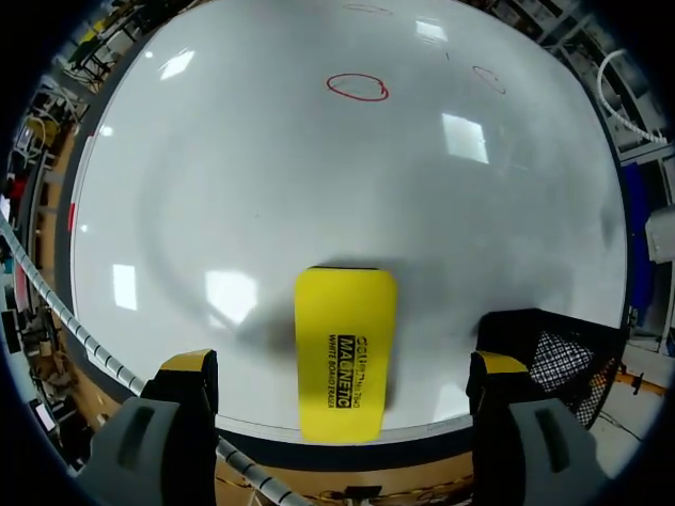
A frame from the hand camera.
Operator: How far is pixel 278,263 located from pixel 391,414? Measure in centimetres. No need to be exact. Format: JSON
Robot: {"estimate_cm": 13}
Operator: distance pixel 490,212 and pixel 344,423
Measure in centimetres. No need to be exact. Format: JSON
Robot: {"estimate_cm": 17}
Operator: Measure how much further back pixel 248,177 is relative to pixel 344,423. Measure in centimetres. No need to be exact. Format: JSON
Robot: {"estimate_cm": 3}
Operator: Find the depth of pixel 490,212. Measure in centimetres. No need to be exact. Format: JSON
Robot: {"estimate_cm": 13}
